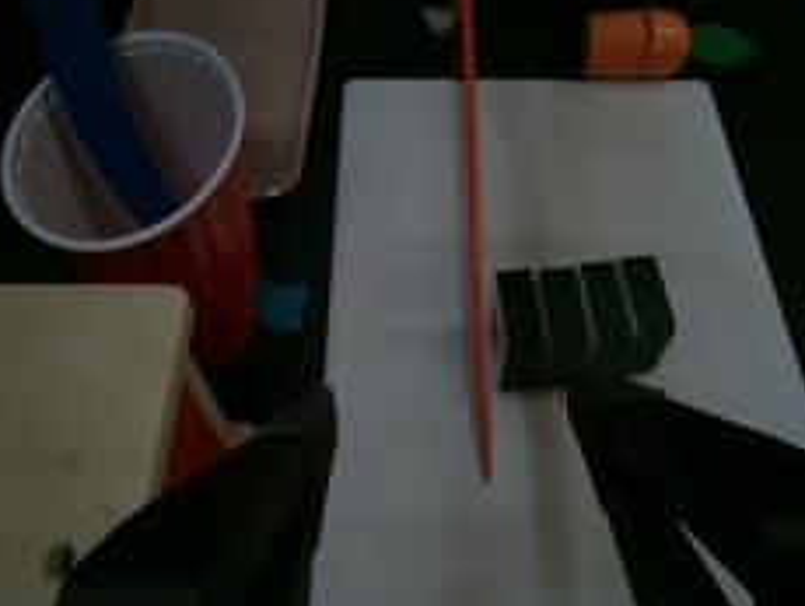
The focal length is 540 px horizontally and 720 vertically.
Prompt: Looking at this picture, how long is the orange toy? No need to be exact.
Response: 82 millimetres

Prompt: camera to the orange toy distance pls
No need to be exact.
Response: 398 millimetres

